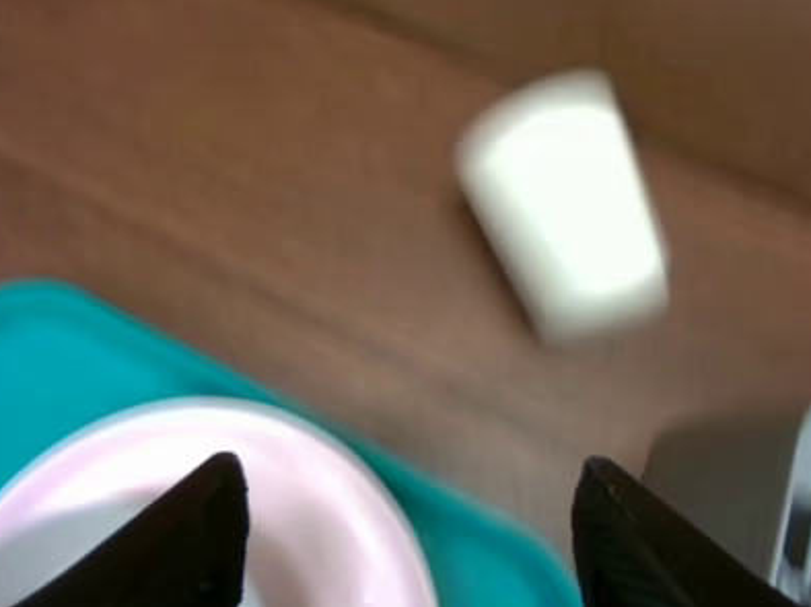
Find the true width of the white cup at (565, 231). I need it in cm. Maybe 7.0 cm.
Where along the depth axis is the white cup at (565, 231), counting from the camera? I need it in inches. Around 10.9 in.
